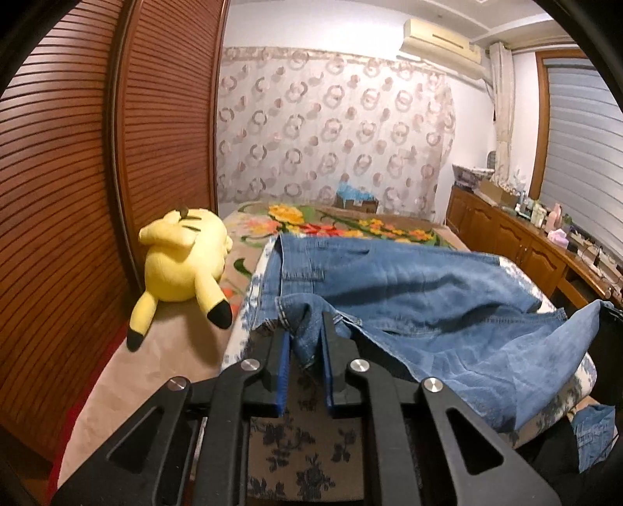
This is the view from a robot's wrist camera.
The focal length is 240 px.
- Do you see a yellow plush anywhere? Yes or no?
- yes
